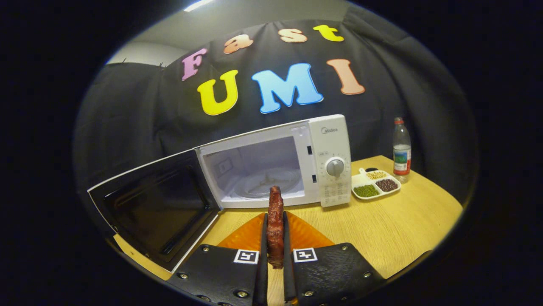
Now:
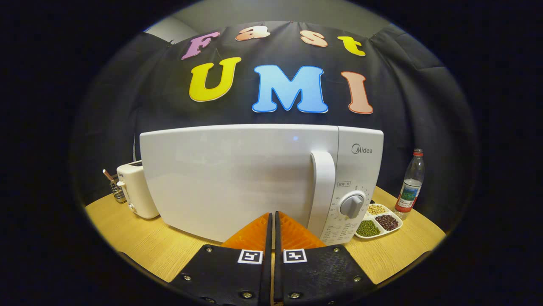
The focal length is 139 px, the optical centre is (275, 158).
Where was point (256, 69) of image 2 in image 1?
[253, 77]
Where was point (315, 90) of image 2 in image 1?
[308, 84]
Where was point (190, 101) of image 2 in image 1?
[207, 116]
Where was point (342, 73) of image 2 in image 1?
[327, 62]
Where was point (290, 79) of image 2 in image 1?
[284, 79]
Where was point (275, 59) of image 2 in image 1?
[266, 64]
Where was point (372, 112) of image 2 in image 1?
[364, 91]
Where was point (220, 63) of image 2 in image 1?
[221, 78]
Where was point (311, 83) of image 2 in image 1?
[302, 78]
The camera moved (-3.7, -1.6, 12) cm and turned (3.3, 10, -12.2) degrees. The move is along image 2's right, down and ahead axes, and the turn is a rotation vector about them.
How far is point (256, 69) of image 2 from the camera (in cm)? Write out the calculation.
Match in image 1: (253, 77)
Lens distortion: too large to triangulate
Estimated depth ≈ 55.0 cm
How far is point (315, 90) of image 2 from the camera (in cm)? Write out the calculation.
Match in image 1: (308, 84)
Lens distortion: too large to triangulate
Estimated depth ≈ 56.0 cm
